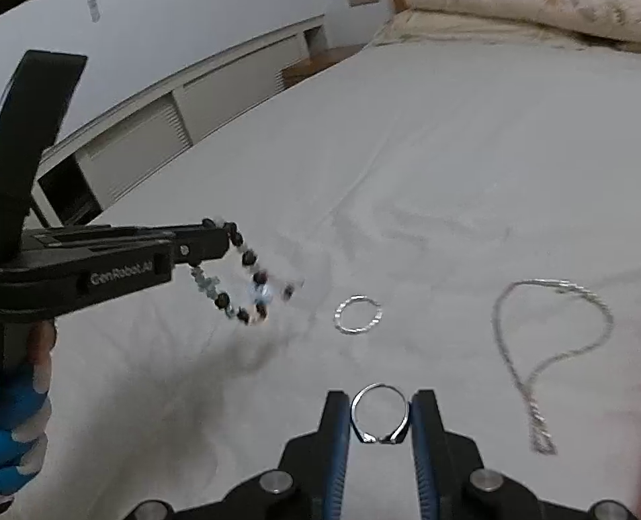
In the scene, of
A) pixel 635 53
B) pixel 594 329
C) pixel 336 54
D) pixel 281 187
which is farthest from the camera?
pixel 336 54

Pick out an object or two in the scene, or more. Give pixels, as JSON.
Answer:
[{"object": "silver bangle", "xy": [357, 314]}, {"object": "bracelet", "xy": [246, 280]}, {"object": "silver chain necklace", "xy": [548, 352]}, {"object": "silver ring", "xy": [379, 414]}]

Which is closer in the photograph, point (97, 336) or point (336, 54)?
point (97, 336)

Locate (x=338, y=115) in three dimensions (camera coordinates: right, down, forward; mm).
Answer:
(29, -286, 779)

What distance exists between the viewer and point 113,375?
1.204ft

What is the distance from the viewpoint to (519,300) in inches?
11.51

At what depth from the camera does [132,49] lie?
122.6 cm

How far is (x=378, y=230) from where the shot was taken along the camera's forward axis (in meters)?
0.418

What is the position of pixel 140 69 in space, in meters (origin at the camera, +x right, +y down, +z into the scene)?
(-0.669, -0.689, 1.279)

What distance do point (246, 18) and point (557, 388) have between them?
1832 mm

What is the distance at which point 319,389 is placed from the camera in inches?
11.29

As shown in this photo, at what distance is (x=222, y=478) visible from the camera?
0.249 m

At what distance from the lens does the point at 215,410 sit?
29.8cm

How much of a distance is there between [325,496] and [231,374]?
262mm

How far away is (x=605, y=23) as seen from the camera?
80.5cm

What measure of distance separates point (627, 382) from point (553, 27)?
1.187 meters

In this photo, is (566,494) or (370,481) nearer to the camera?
(566,494)

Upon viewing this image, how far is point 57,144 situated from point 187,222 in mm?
931
